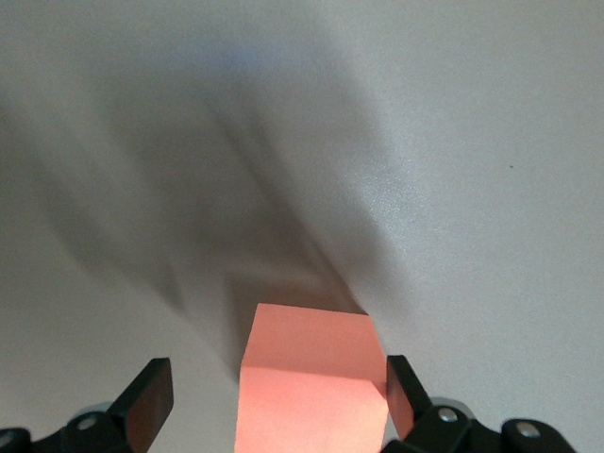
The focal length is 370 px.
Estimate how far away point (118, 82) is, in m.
0.173
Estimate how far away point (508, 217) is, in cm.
18.5
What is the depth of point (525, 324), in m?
0.199
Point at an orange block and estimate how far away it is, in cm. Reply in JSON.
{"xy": [313, 377], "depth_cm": 14.1}
